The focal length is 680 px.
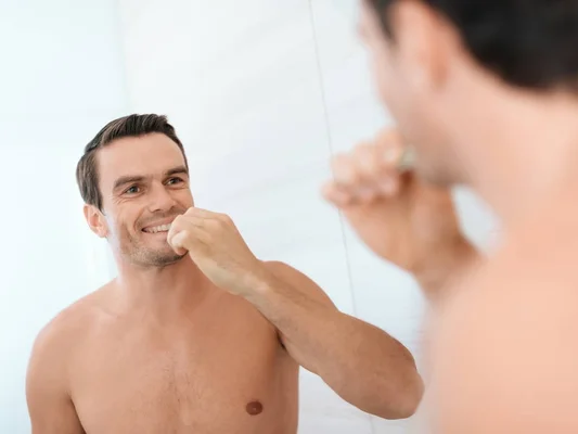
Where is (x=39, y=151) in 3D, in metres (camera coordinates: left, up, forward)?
(0.75, 0.20, 2.04)

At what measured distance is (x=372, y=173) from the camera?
66 cm

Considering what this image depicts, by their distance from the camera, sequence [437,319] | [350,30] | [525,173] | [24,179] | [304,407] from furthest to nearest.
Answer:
[24,179]
[304,407]
[350,30]
[437,319]
[525,173]

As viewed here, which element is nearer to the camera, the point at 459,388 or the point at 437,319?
the point at 459,388

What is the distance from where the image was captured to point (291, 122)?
1469 mm

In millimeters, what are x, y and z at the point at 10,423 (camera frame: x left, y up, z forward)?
(768, -569, 1878)

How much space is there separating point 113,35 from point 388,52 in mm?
1986

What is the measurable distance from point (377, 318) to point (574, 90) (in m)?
0.94

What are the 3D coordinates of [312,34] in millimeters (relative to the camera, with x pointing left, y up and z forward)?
(-48, 369, 1374)

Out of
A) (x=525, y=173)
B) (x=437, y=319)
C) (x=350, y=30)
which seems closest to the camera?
(x=525, y=173)

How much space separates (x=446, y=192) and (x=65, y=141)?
1603 mm

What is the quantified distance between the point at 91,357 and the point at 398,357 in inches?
25.8

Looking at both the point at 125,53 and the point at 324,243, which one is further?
the point at 125,53

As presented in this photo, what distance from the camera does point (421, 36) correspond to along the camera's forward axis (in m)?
0.42

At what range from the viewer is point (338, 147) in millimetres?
1322

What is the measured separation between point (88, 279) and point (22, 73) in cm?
65

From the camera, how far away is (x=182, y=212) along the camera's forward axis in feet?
4.35

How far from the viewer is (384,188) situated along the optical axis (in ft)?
2.20

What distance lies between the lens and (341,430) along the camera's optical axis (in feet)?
4.67

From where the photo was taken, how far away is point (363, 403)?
107 cm

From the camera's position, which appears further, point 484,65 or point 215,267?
point 215,267

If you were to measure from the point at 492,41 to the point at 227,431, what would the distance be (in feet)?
3.35

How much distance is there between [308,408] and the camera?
154 centimetres
